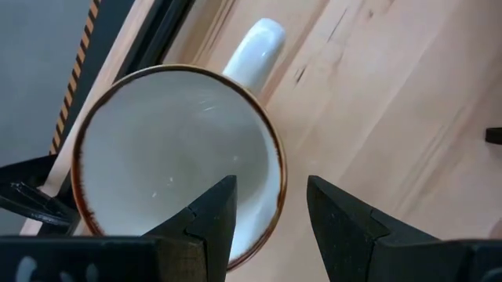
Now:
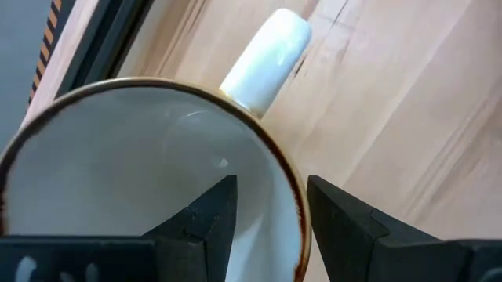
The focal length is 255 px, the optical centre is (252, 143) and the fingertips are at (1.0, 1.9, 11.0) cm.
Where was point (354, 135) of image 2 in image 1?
[349, 133]
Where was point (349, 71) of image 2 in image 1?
[343, 79]
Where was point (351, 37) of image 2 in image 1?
[343, 51]
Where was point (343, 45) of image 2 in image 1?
[337, 57]
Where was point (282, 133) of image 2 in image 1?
[287, 132]
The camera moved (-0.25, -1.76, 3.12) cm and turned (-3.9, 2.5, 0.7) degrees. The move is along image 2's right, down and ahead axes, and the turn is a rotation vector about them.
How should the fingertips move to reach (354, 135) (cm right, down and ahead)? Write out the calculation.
Same point in image 1: (349, 133)
Lens distortion: small
With the camera's turn undone = (349, 133) rotated by (3.9, -2.5, -0.7) degrees = (337, 115)
Shift in y = 115 − 135 = -20 px
Pixels from centre = 115 − 143 = -28 px
Depth = (focal length × move down − pixels from centre × move ahead) ÷ shift = (255 × (-1.76) − (-28) × 3.12) ÷ (-20) = (-448.8 − (-87.36)) ÷ (-20) = -361.44 ÷ (-20) = 18.1 cm
Right of the camera = (x − centre x) × depth ÷ focal length = (354 − 252) × 18.1 ÷ 255 = 7.2 cm
Down from the camera = (y − centre y) × depth ÷ focal length = (135 − 143) × 18.1 ÷ 255 = -0.6 cm
Offset = (right, down, depth) − fingertips = (7.2, -0.6, 18.1) − (1.0, 1.9, 11.0) = (6.2, -2.5, 7.1) cm
Would the fingertips close on that exact spot? no
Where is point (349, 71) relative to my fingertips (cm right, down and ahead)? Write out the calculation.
Same point in image 1: (343, 79)
Lens distortion: small
With the camera's turn undone = (343, 79) rotated by (3.9, -2.5, -0.7) degrees = (331, 60)
Shift in x = 331 − 349 = -18 px
Pixels from centre = 331 − 252 = 79 px
Depth = (focal length × move right − pixels from centre × move ahead) ÷ shift = (255 × (-0.25) − 79 × 3.12) ÷ (-18) = (-63.75 − 246.48) ÷ (-18) = -310.23 ÷ (-18) = 17.2 cm
Right of the camera = (x − centre x) × depth ÷ focal length = (349 − 252) × 17.2 ÷ 255 = 6.5 cm
Down from the camera = (y − centre y) × depth ÷ focal length = (71 − 143) × 17.2 ÷ 255 = -4.9 cm
Offset = (right, down, depth) − fingertips = (6.5, -4.9, 17.2) − (1.0, 1.9, 11.0) = (5.5, -6.8, 6.2) cm
Would the fingertips close on that exact spot? no
